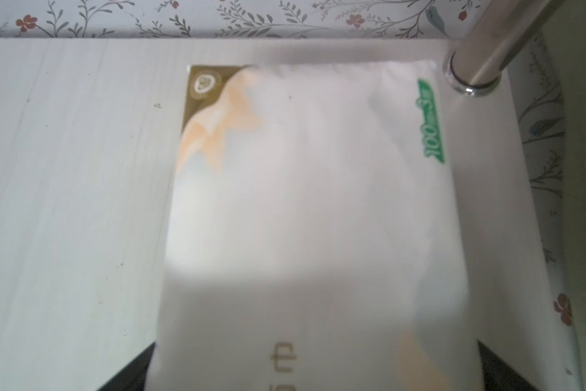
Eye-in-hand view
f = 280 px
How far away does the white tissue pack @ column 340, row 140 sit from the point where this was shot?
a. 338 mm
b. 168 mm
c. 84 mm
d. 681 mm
c
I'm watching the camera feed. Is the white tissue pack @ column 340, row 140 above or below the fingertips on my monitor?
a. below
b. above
b
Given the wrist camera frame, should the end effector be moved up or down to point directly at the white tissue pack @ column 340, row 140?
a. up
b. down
a
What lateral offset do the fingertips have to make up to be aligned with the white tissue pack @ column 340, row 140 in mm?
7 mm right
